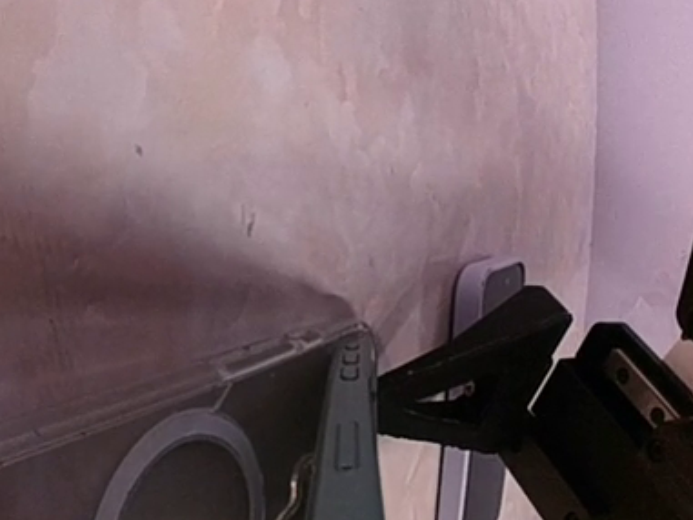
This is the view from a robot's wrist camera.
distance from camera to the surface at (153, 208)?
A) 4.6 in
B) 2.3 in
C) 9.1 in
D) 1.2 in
A) 4.6 in
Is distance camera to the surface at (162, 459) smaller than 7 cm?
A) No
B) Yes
A) No
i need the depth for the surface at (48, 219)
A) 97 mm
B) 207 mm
A) 97 mm
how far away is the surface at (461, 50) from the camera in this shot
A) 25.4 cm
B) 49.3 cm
A) 25.4 cm
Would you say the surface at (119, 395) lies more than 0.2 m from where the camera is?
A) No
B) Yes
A) No
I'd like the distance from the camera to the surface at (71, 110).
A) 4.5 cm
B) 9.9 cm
B) 9.9 cm
